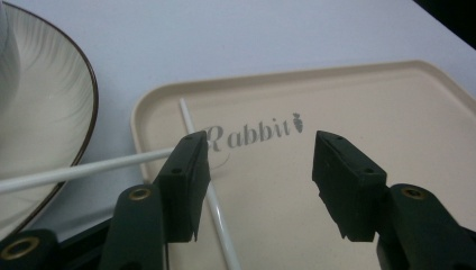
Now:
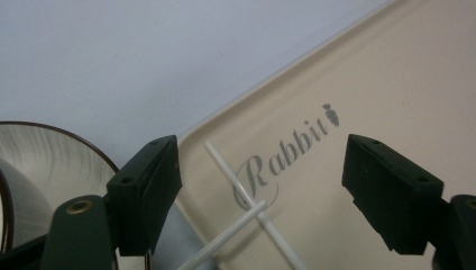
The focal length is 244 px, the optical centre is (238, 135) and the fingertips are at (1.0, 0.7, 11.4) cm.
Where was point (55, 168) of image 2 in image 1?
[39, 61]
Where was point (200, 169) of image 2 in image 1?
[166, 117]
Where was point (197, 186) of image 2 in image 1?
[156, 127]
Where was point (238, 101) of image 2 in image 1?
[222, 79]
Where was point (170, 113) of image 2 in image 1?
[159, 68]
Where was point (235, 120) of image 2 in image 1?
[213, 94]
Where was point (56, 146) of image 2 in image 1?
[48, 43]
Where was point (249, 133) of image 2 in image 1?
[222, 108]
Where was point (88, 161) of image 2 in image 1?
[70, 63]
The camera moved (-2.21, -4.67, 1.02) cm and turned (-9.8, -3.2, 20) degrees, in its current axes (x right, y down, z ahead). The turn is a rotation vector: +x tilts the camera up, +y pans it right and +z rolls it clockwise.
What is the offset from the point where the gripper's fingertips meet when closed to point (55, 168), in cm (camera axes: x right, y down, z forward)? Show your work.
Match in image 1: (39, 61)
Lens distortion: small
Corrected for the turn = (39, 61) rotated by (9.8, 3.2, -20) degrees = (33, 90)
Shift in y = 90 - 168 = -78 px
Pixels from centre = 90 - 135 = -45 px
Depth = (focal length * move down - pixels from centre * move ahead) / shift = (244 * (-4.67) - (-45) * 1.02) / (-78) = (-1139.48 - (-45.9)) / (-78) = -1093.58 / (-78) = 14.0 cm
Right of the camera = (x - centre x) * depth / focal length = (55 - 238) * 14.0 / 244 = -10.5 cm
Down from the camera = (y - centre y) * depth / focal length = (168 - 135) * 14.0 / 244 = 1.9 cm
From the fingertips = (right, down, depth) - fingertips = (-10.5, 1.9, 14.0) - (1.0, 0.7, 11.4) = (-11.5, 1.2, 2.6) cm
Between the fingers? no
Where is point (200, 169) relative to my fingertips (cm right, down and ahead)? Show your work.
Match in image 1: (166, 117)
Lens distortion: small
Corrected for the turn = (166, 117) rotated by (9.8, 3.2, -20) degrees = (170, 99)
Shift in y = 99 - 169 = -70 px
Pixels from centre = 99 - 135 = -36 px
Depth = (focal length * move down - pixels from centre * move ahead) / shift = (244 * (-4.67) - (-36) * 1.02) / (-70) = (-1139.48 - (-36.72)) / (-70) = -1102.76 / (-70) = 15.8 cm
Right of the camera = (x - centre x) * depth / focal length = (200 - 238) * 15.8 / 244 = -2.5 cm
Down from the camera = (y - centre y) * depth / focal length = (169 - 135) * 15.8 / 244 = 2.2 cm
From the fingertips = (right, down, depth) - fingertips = (-2.5, 2.2, 15.8) - (1.0, 0.7, 11.4) = (-3.5, 1.5, 4.4) cm
Between the fingers? no
